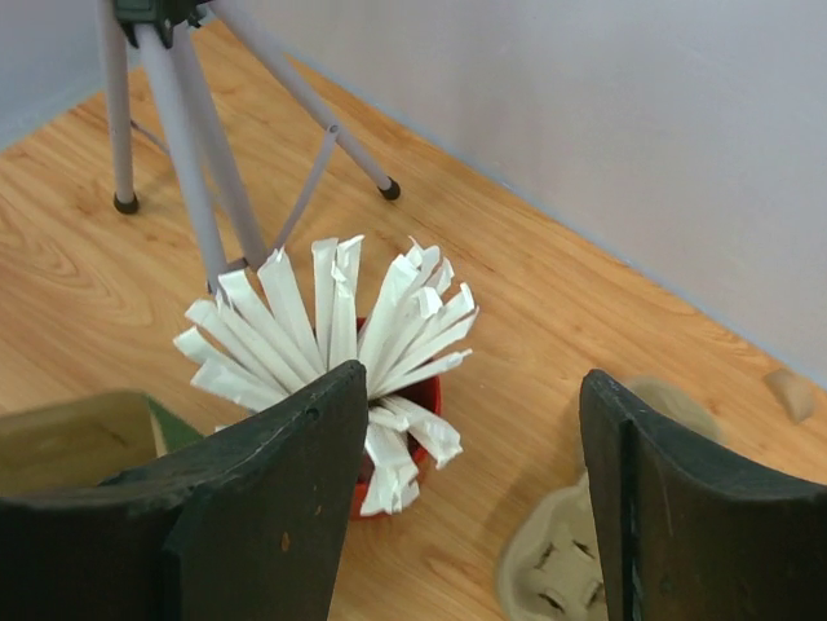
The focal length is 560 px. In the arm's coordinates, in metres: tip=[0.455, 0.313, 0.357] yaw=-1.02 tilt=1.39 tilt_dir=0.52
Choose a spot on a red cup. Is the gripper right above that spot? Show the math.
Red cup: pixel (425, 395)
Spot straight below the gripper: (419, 533)
Offset right in the picture ≈ -0.007 m
Offset up in the picture ≈ 0.064 m
Picture right, in the arm's axes = (cos(yaw), sin(yaw)) = (cos(-1.02), sin(-1.02)) = (0.523, -0.852)
Picture up, in the arm's axes = (-sin(yaw), cos(yaw)) = (0.852, 0.523)
Move = offset right × picture right + offset up × picture up = -0.007 × (0.523, -0.852) + 0.064 × (0.852, 0.523) = (0.051, 0.039) m
Goal = tip + move = (0.455, 0.313) + (0.051, 0.039) = (0.506, 0.352) m
Length of the move = √(0.051² + 0.039²) = 0.064 m
Lined up (within 0.02 m)? 0.064 ≥ 0.02, so no
